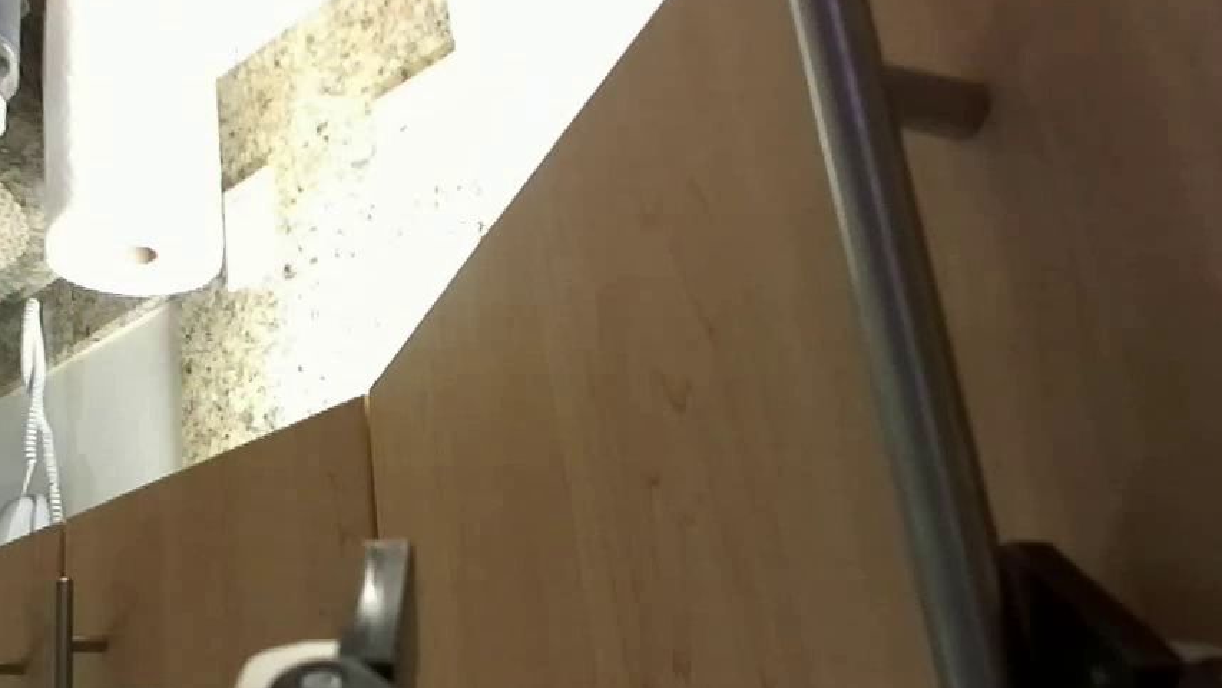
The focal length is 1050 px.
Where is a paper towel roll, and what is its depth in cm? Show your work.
Position in the image: (131, 78)
Opposite edges: (47, 129), (217, 128)
Size in the image = sqrt((217 - 47)^2 + (129 - 128)^2) = 170 px
True size: about 15.2 cm
Distance from the camera = focal length * true size / size in the image = 1050 * 15.2 / 170 = 93.9 cm
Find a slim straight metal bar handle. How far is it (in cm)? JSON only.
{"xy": [970, 594], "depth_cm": 13.6}
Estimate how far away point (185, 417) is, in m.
1.126
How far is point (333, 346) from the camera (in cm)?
100.0
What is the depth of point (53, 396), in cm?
132.8
